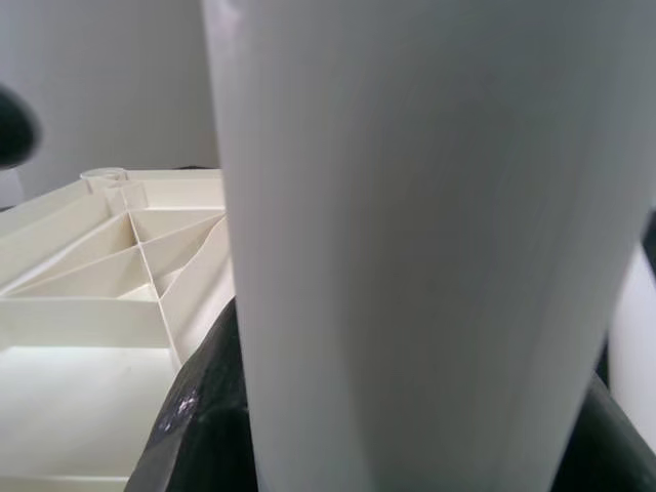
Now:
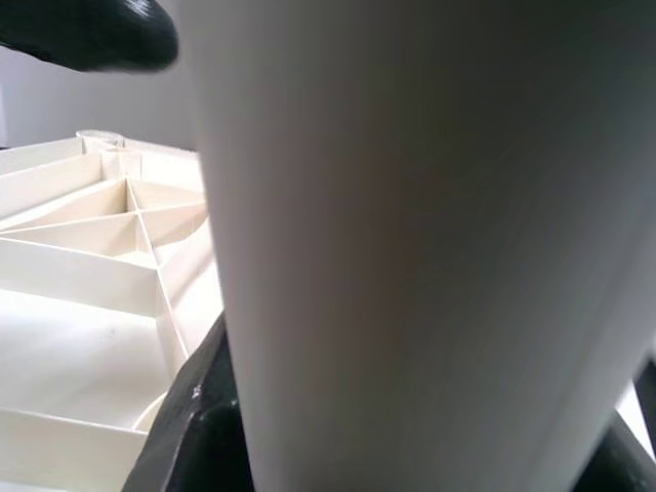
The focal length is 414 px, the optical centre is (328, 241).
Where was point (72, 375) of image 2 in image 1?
[81, 426]
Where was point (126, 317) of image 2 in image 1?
[135, 355]
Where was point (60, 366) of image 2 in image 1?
[70, 418]
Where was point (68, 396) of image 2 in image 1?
[76, 449]
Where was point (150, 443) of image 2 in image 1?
on the gripper
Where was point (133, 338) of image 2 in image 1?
[142, 376]
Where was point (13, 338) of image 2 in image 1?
[25, 397]
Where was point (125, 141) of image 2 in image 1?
[128, 174]
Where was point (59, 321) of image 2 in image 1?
[70, 370]
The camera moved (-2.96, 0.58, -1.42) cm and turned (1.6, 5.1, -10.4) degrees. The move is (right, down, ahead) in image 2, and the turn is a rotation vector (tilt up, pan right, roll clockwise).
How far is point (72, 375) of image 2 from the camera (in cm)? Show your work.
Same point in image 1: (81, 426)
Lens distortion: small
With the camera's turn undone = (81, 426) rotated by (-1.6, -5.1, 10.4) degrees = (-9, 397)
Shift in x = -9 - 72 = -81 px
Pixels from centre = -9 - 328 = -337 px
Depth = (focal length * move right - pixels from centre * move ahead) / shift = (414 * (-2.96) - (-337) * (-1.42)) / (-81) = (-1225.44 - 478.54) / (-81) = -1703.98 / (-81) = 21.0 cm
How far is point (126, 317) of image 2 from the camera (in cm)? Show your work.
Same point in image 1: (135, 355)
Lens distortion: small
With the camera's turn undone = (135, 355) rotated by (-1.6, -5.1, 10.4) degrees = (67, 331)
Shift in x = 67 - 126 = -59 px
Pixels from centre = 67 - 328 = -261 px
Depth = (focal length * move right - pixels from centre * move ahead) / shift = (414 * (-2.96) - (-261) * (-1.42)) / (-59) = (-1225.44 - 370.62) / (-59) = -1596.06 / (-59) = 27.1 cm
